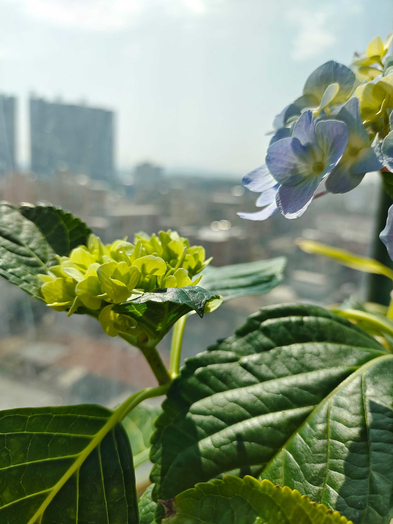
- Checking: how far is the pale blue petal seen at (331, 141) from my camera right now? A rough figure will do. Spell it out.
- Seventeen centimetres
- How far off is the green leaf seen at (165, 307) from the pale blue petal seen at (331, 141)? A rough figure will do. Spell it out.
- Eight centimetres
